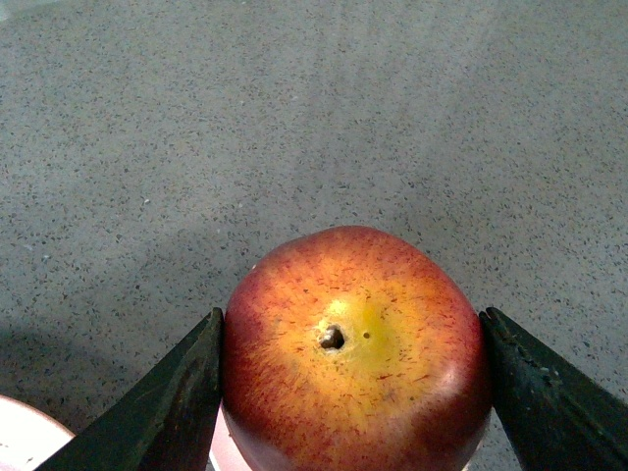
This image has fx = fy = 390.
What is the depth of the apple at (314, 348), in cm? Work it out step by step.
Actual size ~ 5.9 cm
Edge pixels: (222, 348), (483, 348)
Size in the image = 483 - 222 = 261 px
Distance = focal length * actual size / size in the image = 390 * 5.9 / 261 = 8.8 cm
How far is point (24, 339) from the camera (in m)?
0.200
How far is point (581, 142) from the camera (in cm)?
32.1
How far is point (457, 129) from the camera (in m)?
0.311
